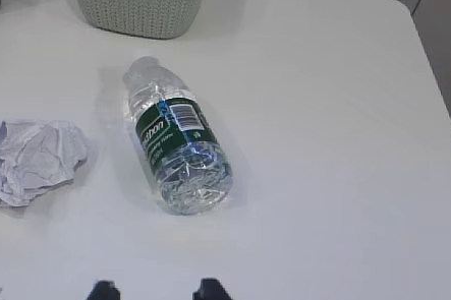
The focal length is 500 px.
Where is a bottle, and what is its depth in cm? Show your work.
Location: (177, 138)
Endpoints: (140, 150), (206, 120)
Span in pixels = sqrt((206 - 140)**2 + (150 - 120)**2) = 72 px
Physical span ~ 6.1 cm
Depth = focal length * physical span / span in pixels = 500 * 6.1 / 72 = 42.4 cm
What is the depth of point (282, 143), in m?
0.480
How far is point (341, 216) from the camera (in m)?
0.430
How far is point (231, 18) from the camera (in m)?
0.605
